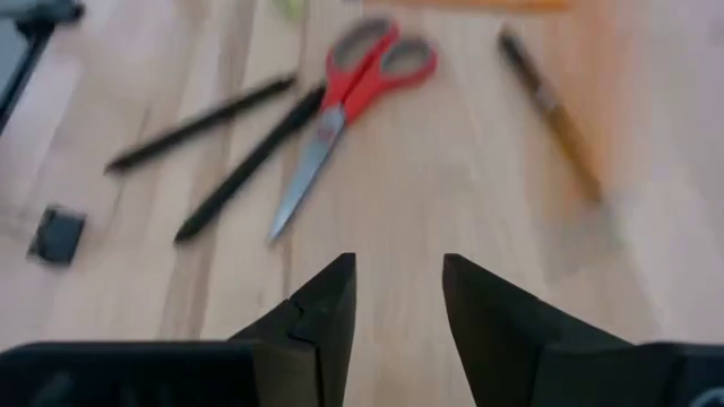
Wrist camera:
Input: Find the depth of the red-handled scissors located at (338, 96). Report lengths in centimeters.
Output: The distance from the camera to the red-handled scissors located at (338, 96) is 24.9 centimeters.
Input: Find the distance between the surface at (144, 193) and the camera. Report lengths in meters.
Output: From the viewpoint of this photo, the surface at (144, 193) is 0.240 meters away.
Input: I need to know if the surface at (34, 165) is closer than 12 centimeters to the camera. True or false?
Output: false
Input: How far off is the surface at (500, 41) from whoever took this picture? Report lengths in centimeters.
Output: The distance from the camera to the surface at (500, 41) is 26.7 centimeters.
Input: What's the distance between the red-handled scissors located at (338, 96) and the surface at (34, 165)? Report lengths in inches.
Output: In the real scene, the red-handled scissors located at (338, 96) and the surface at (34, 165) are separated by 8.8 inches, point to point.
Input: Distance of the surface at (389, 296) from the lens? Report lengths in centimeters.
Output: The surface at (389, 296) lies at roughly 19.6 centimeters from the camera.
